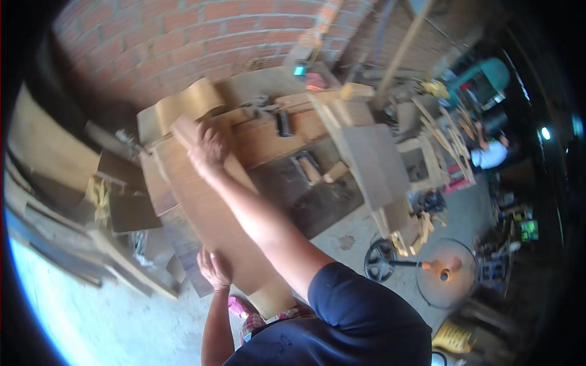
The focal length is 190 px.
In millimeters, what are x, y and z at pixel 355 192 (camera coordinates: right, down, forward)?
(218, 31, 632)

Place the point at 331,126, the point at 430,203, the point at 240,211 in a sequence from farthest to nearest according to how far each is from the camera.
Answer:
the point at 430,203, the point at 331,126, the point at 240,211

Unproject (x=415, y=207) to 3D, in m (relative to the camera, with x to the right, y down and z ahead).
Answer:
(1.381, 0.270, 1.788)

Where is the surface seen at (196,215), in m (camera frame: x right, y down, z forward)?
(-0.241, 0.079, 0.422)

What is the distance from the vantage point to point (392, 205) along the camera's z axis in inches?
24.25

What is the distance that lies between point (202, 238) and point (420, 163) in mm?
2291

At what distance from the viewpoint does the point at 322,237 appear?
4.479 feet

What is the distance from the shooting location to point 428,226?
5.188 feet

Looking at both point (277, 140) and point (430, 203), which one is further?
point (430, 203)

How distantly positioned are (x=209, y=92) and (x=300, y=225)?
529 millimetres

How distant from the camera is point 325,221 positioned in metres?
0.58

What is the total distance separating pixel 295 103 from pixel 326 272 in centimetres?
59.1

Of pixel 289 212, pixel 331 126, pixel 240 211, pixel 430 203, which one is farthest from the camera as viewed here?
pixel 430 203

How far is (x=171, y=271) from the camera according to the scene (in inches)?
35.33

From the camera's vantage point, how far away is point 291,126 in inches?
24.35

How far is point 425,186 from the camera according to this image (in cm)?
153.4

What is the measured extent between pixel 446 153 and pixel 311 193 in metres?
1.32

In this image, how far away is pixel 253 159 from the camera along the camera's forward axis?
56.6cm

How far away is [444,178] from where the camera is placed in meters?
1.20

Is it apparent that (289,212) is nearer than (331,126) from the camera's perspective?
Yes

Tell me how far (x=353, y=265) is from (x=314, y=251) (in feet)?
4.20

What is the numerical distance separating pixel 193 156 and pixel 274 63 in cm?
96.1
